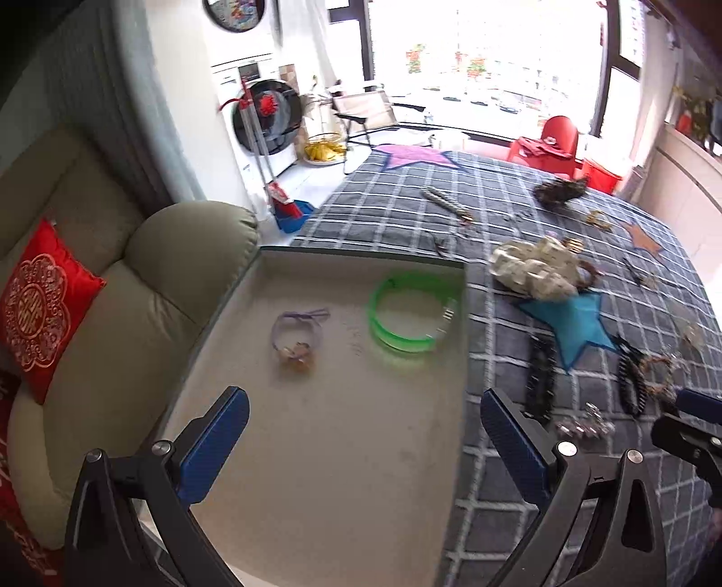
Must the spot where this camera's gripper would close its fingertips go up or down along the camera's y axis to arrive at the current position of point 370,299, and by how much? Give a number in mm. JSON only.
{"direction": "up", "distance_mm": 44}

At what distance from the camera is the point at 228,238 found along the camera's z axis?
45.7 centimetres

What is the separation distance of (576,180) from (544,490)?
1.569ft

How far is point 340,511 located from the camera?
0.491ft

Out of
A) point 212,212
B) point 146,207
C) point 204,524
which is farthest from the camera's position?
point 146,207

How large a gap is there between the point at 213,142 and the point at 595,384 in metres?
1.177

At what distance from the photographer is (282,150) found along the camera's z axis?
1.535 m

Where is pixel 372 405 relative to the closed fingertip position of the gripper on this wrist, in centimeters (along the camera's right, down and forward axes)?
(0.6, 3.5, 6.5)

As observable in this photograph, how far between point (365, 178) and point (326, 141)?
1.682 metres

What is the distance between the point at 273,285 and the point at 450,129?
1999mm

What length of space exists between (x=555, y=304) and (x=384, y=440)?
21.5 cm

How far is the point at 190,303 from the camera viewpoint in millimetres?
412

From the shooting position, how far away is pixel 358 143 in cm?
132.3

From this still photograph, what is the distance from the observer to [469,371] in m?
0.207

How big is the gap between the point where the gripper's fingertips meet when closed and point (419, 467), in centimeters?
8.9

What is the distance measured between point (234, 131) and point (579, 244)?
155.4 centimetres

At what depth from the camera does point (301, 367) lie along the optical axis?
217mm

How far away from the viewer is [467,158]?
18.64 inches

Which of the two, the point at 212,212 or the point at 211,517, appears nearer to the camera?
the point at 211,517

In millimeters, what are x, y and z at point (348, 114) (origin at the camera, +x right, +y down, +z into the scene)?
(-82, -1030, 1216)

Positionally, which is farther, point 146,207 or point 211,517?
point 146,207

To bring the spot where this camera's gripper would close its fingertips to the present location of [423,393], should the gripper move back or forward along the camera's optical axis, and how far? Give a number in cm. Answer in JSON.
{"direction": "forward", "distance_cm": 6.8}

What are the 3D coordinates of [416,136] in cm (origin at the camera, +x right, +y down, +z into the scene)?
(30.8, -101.6, 139.3)

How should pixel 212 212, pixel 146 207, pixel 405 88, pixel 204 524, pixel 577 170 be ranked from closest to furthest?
pixel 204 524
pixel 212 212
pixel 146 207
pixel 577 170
pixel 405 88

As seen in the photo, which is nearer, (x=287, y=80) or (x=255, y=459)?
(x=255, y=459)

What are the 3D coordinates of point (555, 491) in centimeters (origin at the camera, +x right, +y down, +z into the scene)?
(4.8, 4.5, 4.6)

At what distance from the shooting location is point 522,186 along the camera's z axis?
39.9 centimetres
